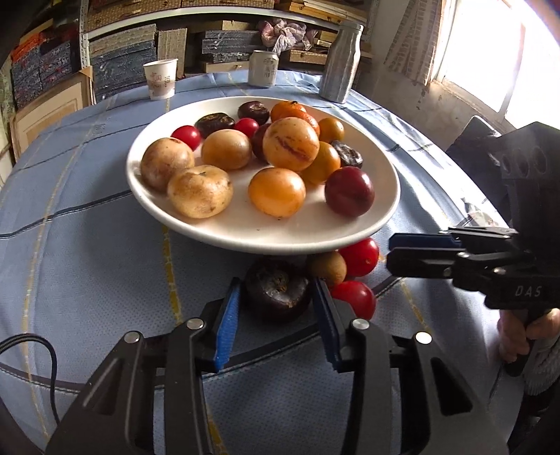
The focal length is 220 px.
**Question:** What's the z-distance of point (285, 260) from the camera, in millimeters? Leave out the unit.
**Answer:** 124

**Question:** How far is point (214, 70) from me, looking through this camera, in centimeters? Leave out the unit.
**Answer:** 95.8

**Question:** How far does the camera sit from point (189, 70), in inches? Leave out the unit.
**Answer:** 37.9

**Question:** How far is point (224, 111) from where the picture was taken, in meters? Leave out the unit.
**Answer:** 0.245

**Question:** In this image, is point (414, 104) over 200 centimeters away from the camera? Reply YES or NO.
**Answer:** NO.

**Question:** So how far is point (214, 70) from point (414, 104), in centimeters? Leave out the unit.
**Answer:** 133.1

